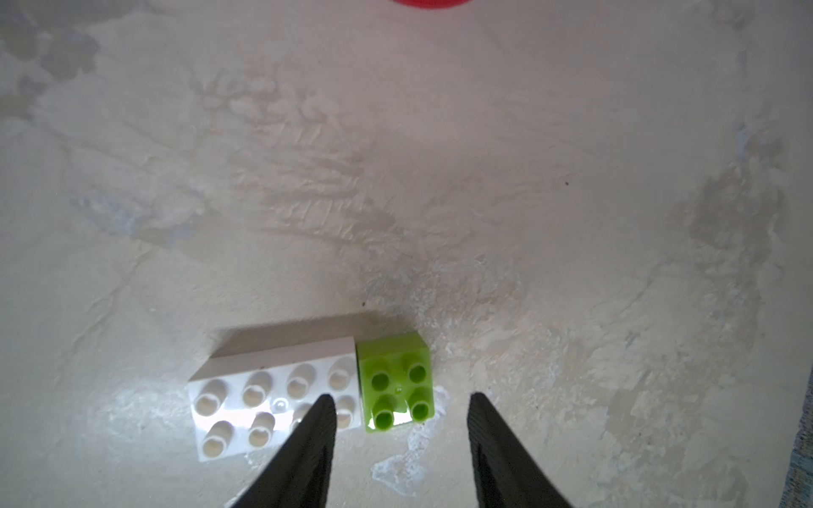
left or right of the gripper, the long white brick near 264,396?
left
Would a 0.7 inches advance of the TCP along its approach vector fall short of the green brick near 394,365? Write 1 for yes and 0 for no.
1
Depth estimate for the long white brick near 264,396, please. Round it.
about 4 inches
